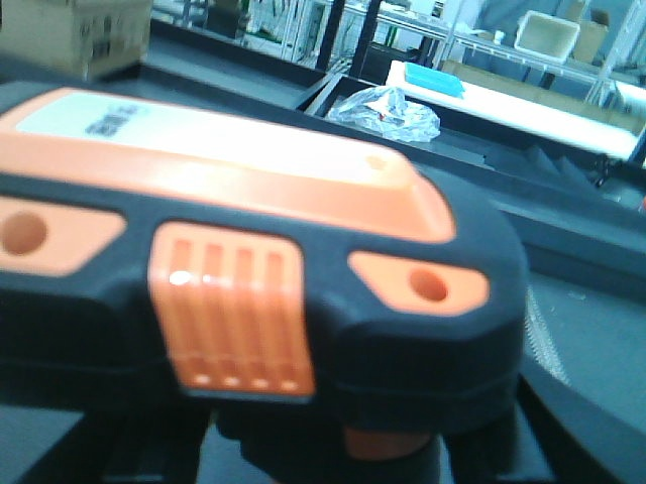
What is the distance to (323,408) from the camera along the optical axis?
0.069m

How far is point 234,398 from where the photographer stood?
0.069 metres

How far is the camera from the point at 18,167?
6.9cm

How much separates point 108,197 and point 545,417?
2.91 inches

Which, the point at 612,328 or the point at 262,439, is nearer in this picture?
the point at 262,439

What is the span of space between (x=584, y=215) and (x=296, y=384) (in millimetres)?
1011

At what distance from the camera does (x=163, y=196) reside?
0.069 meters

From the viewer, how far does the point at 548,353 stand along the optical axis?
0.578 meters

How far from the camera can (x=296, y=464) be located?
0.344ft

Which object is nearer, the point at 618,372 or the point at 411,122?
the point at 618,372

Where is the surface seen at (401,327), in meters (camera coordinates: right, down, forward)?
(0.010, 0.012, 0.061)

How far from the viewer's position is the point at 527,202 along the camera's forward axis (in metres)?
0.942

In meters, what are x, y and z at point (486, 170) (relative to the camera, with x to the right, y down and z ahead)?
(0.310, -0.107, 0.938)

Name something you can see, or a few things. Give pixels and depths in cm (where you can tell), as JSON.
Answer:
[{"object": "scanner gun", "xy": [252, 263], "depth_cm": 6.4}, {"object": "carton", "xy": [82, 34], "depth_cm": 78.5}, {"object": "clear plastic bag", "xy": [389, 109]}, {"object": "white bin", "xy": [551, 30]}]

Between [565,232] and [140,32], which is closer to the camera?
[565,232]

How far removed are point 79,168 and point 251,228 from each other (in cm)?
2.6

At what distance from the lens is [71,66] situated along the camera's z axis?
782 millimetres

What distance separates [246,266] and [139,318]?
0.014 m
